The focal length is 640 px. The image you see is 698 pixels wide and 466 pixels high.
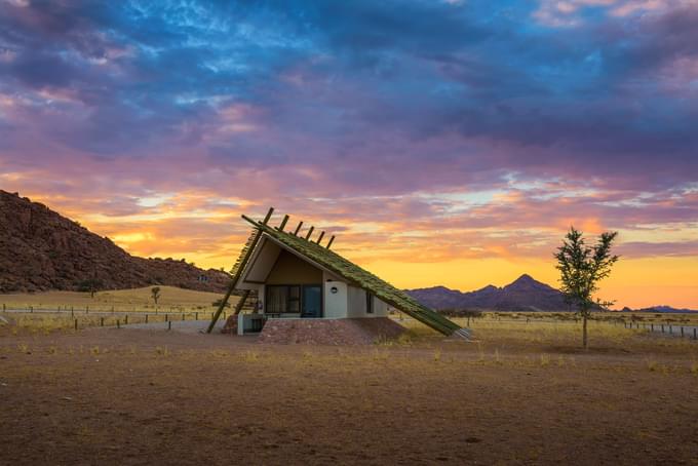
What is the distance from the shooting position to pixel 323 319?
3033 cm

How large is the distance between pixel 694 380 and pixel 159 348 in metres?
17.8

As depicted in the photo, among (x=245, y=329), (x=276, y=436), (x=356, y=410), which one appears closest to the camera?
(x=276, y=436)

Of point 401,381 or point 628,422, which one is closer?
point 628,422

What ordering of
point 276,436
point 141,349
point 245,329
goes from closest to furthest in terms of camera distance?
1. point 276,436
2. point 141,349
3. point 245,329

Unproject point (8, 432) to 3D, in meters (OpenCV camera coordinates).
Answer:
(-5.26, 3.08, 9.89)

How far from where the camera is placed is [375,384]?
15.4m

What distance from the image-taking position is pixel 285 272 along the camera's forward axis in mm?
36000

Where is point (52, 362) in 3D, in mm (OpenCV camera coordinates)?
(-8802, 3859, 19031)

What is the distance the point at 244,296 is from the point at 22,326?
1337cm

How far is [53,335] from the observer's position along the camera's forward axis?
31750 mm

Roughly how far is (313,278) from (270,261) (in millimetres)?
2616

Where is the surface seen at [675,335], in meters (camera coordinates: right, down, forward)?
(21.81, 6.81, 42.72)

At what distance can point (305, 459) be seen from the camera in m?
8.71

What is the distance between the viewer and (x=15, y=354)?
21.5 meters

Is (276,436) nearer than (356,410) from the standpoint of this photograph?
Yes

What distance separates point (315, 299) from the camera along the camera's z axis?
3547 cm

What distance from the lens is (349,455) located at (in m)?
8.91

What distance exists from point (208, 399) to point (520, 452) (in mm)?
6637

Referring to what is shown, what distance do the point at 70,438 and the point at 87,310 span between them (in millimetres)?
64261

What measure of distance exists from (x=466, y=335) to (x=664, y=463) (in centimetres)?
2368

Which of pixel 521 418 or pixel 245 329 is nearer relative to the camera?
pixel 521 418

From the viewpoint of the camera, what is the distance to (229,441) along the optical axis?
960 cm
